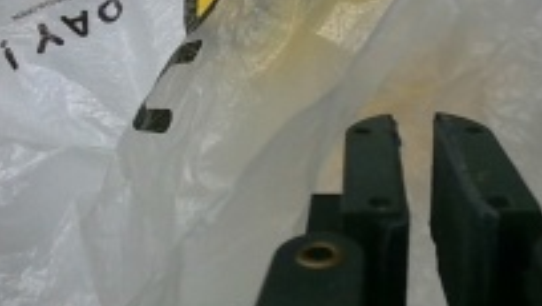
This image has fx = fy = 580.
Comparing the point at (83, 184) and the point at (455, 256), the more distant object is the point at (83, 184).
As the crow flies, the point at (30, 67) to the point at (83, 184) is 0.060 m.
Measured in 3D, the distance from the point at (33, 176) to the point at (14, 291) is 0.046 m.
